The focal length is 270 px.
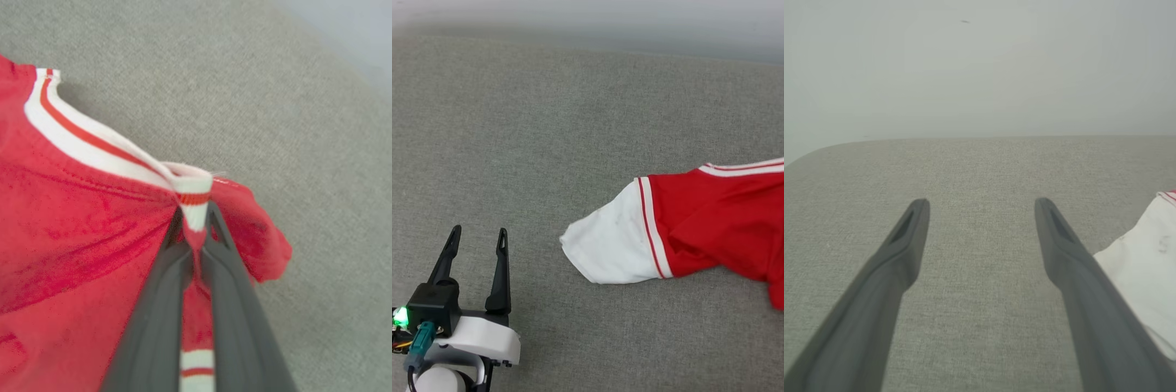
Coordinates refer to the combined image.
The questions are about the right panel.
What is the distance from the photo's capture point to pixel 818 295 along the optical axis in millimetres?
215

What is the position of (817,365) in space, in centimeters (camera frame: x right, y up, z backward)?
(-3.2, -3.4, -5.3)

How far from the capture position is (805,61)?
0.57m

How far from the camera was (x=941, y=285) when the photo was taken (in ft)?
0.69

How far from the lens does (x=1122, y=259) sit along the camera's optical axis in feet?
0.69

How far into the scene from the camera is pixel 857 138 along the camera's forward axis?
0.67 meters

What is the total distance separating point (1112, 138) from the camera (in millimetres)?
405

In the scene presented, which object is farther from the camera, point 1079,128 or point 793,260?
point 1079,128

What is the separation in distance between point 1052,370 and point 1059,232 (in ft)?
0.40

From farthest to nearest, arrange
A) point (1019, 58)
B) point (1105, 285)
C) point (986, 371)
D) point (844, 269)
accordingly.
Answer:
point (1019, 58) → point (844, 269) → point (986, 371) → point (1105, 285)

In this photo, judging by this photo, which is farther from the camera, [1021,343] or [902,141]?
[902,141]

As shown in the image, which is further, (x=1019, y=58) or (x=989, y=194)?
(x=1019, y=58)

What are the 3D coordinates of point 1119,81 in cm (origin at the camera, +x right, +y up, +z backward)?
(28.3, 23.3, -51.8)

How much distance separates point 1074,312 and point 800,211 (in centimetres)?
33.3

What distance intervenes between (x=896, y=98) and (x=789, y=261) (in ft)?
1.48

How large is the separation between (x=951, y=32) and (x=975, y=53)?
0.06 meters

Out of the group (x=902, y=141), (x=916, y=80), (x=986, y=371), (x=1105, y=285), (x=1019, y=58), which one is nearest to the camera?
(x=1105, y=285)

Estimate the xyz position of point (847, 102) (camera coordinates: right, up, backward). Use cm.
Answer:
(-30.9, 21.9, -62.0)

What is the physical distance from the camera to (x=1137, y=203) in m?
0.26

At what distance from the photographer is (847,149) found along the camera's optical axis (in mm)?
453

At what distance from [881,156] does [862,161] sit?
2.8 centimetres

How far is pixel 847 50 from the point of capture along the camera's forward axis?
55.1 cm

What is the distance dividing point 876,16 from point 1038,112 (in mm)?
376
